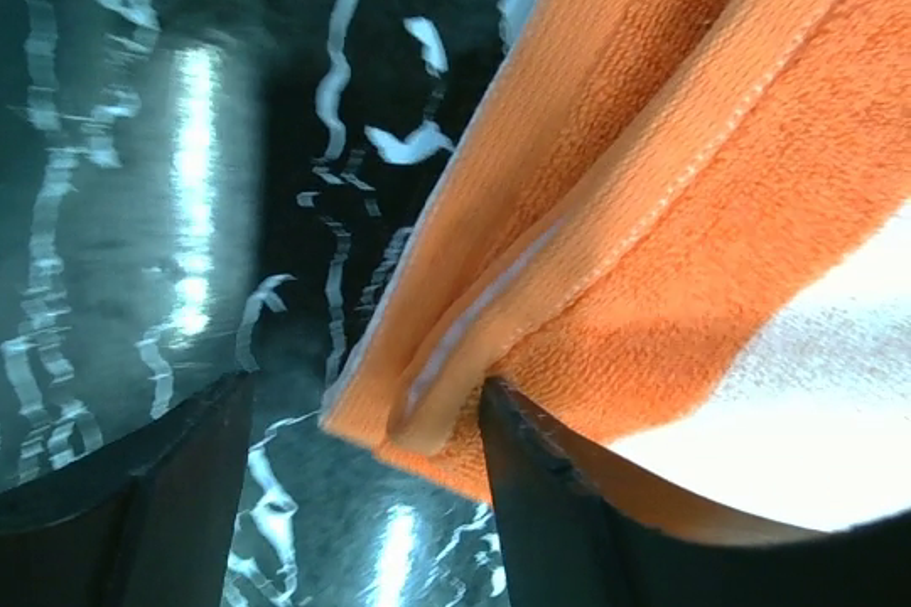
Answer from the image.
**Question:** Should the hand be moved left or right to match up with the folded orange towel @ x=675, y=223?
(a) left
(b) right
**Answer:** b

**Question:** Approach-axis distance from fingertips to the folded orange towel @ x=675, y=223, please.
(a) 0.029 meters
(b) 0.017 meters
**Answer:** b

